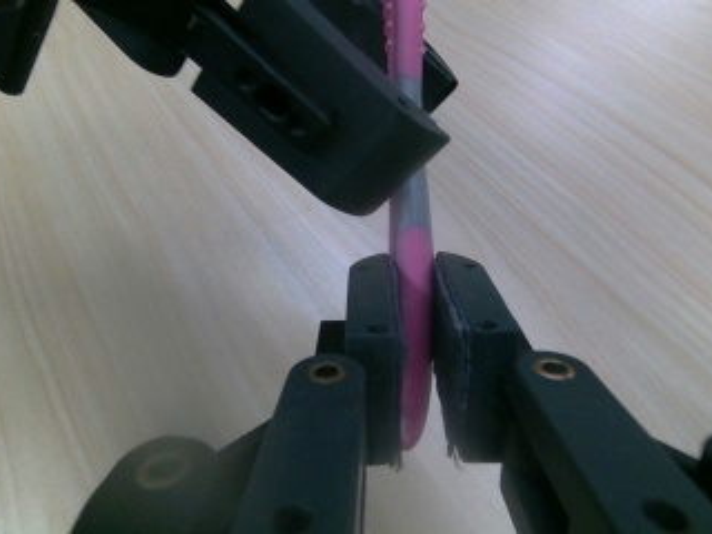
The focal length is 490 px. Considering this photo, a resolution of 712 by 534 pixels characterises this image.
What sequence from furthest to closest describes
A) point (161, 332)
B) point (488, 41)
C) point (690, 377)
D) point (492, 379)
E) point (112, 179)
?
point (488, 41)
point (112, 179)
point (161, 332)
point (690, 377)
point (492, 379)

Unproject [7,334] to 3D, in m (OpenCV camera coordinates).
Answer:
(-0.150, 0.029, 0.212)

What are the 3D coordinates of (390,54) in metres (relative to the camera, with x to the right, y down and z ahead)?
(0.006, -0.039, 0.088)

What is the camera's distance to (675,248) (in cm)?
20.5

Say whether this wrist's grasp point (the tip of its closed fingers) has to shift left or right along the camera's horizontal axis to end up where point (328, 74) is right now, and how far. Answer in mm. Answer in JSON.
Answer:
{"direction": "left", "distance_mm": 17}

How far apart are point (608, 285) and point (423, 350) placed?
0.15 m

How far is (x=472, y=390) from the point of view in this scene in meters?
0.07

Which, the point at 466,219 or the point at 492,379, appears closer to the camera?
the point at 492,379

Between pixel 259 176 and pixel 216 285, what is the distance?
0.211 feet

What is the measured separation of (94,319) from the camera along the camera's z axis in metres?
0.21

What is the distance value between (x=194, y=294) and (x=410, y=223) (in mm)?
155

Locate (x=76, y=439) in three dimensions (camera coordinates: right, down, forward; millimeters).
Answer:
(-105, 65, 185)

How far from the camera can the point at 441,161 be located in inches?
9.65

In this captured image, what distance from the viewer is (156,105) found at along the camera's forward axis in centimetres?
28.9

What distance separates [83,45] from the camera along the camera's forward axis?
1.083 ft

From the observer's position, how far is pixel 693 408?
17.0cm

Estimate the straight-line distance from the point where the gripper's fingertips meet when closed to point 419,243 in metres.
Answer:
0.03

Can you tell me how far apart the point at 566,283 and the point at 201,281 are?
15.9cm

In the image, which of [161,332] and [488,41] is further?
[488,41]

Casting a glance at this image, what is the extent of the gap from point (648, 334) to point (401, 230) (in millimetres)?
150

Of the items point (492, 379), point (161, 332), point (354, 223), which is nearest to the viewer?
point (492, 379)

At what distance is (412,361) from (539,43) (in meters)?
0.27

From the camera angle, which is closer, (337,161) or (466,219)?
(337,161)

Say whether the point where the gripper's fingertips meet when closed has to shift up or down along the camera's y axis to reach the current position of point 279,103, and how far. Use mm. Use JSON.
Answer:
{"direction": "up", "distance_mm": 34}

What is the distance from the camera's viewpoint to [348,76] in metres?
0.08

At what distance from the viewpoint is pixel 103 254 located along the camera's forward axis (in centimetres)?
23.2

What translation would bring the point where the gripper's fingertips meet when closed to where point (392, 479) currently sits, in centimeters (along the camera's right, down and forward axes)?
(0.1, 6.8, 5.7)
